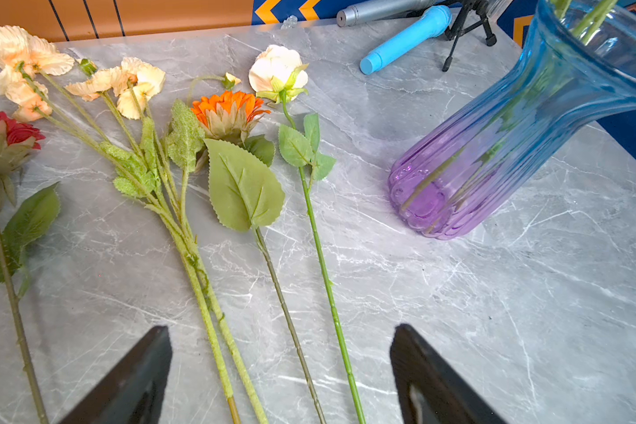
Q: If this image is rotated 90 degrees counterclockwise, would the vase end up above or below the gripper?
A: Above
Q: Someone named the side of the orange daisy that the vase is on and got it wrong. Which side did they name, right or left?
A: Left
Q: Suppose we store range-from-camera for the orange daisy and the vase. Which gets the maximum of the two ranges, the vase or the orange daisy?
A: The orange daisy
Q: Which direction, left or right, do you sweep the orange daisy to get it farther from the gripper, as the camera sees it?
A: Left
